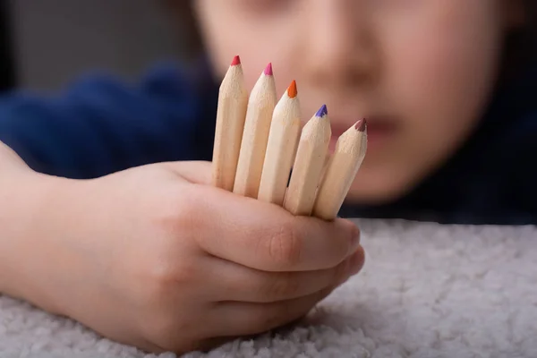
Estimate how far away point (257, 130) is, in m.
0.31
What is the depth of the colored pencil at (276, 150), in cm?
31.0
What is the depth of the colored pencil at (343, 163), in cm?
31.2
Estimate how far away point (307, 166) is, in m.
0.31
